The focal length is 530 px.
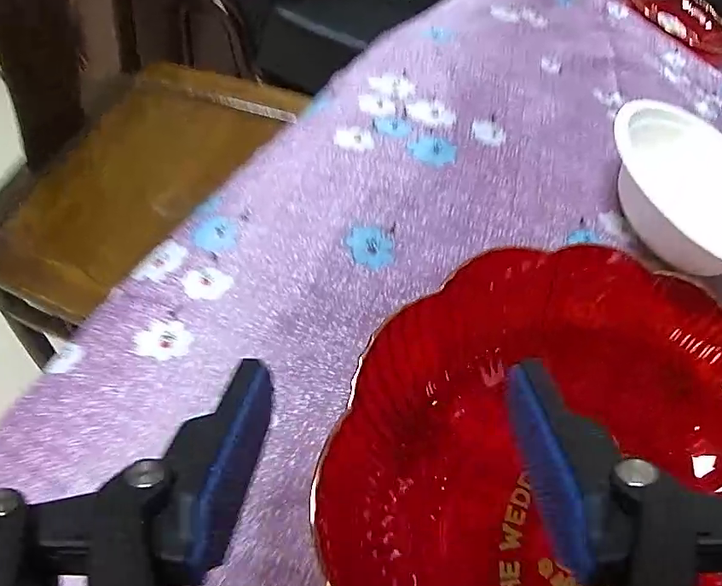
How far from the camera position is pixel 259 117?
0.68 metres

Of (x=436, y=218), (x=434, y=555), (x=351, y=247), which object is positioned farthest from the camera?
(x=436, y=218)

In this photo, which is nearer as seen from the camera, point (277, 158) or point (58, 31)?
point (277, 158)

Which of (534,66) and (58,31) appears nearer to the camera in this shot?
(534,66)

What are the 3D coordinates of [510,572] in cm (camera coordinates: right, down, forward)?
(5.0, 9.9, 15.9)

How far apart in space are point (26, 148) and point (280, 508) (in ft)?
1.92

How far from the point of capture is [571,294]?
0.642ft

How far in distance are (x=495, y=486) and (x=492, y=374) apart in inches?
1.72

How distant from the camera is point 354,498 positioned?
0.454 ft

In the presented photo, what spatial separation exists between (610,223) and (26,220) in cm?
58.7

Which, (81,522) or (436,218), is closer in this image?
(81,522)

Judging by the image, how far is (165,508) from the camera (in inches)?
2.88

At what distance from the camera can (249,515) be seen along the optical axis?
15.6 centimetres

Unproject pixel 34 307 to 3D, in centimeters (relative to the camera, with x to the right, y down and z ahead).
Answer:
(-39.1, 2.8, 54.1)

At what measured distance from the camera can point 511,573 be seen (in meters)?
0.16

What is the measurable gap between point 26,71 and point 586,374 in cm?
61.3

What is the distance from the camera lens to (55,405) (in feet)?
0.53

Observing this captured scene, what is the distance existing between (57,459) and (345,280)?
13.1 cm

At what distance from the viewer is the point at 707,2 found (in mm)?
1036

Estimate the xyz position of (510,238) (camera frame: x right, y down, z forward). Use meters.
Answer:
(0.073, -0.026, 0.248)

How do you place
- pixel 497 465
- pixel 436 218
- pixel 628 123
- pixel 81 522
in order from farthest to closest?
pixel 628 123
pixel 436 218
pixel 497 465
pixel 81 522

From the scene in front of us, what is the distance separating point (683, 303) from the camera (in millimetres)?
192

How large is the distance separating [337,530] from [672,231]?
210mm
